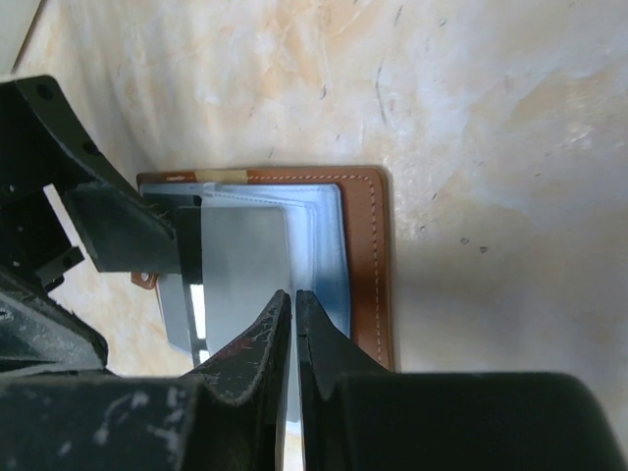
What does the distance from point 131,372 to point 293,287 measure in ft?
0.746

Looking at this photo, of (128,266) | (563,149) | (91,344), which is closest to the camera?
(563,149)

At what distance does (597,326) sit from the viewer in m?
0.100

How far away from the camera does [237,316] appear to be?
0.579 ft

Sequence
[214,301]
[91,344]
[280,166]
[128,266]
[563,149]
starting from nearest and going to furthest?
[563,149]
[91,344]
[280,166]
[214,301]
[128,266]

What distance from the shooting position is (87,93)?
255 millimetres

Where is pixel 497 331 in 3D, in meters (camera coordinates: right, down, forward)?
(0.050, 0.026, 0.117)

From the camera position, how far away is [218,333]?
0.610 feet

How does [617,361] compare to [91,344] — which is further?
[91,344]

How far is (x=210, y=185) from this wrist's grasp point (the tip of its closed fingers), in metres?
0.064

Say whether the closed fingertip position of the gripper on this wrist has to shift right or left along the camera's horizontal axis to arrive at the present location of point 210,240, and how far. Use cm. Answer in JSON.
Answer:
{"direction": "left", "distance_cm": 3.7}

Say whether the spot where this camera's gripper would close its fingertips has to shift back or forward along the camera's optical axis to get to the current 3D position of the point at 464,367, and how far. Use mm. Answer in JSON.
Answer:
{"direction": "back", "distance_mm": 23}

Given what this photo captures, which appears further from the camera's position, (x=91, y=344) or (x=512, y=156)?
(x=91, y=344)

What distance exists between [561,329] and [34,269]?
220 millimetres

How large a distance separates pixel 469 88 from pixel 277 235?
0.081 meters

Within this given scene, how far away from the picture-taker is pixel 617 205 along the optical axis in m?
0.091

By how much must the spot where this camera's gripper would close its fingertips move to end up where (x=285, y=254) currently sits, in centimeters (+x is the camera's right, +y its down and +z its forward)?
(-0.4, -1.4, 0.7)

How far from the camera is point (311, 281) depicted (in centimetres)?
15.1

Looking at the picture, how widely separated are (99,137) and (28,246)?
8.4 centimetres

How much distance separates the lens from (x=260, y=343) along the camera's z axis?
3.68 inches

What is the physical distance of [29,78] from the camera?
0.623 ft

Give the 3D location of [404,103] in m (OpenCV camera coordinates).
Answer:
(0.025, -0.037, 0.119)

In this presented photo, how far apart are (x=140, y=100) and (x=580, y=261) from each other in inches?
8.02

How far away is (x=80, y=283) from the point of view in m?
0.356

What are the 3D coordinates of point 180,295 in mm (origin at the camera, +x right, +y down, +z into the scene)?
(-71, 32, 223)

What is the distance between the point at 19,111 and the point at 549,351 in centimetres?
23.1

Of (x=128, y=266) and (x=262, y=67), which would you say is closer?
(x=262, y=67)
